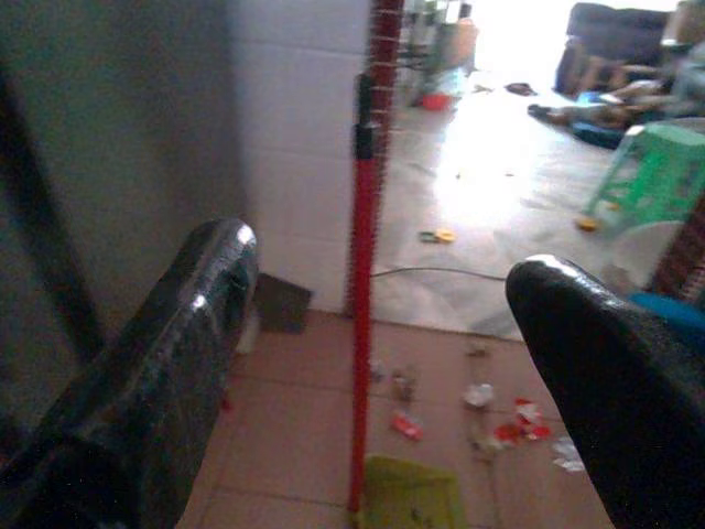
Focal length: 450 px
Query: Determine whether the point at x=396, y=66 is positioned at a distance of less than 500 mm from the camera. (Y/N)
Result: N
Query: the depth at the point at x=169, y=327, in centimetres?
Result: About 6.4 cm.
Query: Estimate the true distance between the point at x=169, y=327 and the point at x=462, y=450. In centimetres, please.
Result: About 104.0 cm apart.
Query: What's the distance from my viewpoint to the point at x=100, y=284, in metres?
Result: Estimated at 0.555 m.
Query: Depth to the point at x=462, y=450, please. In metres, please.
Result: Roughly 0.985 m from the viewpoint.
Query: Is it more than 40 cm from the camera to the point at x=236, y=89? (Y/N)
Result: Y
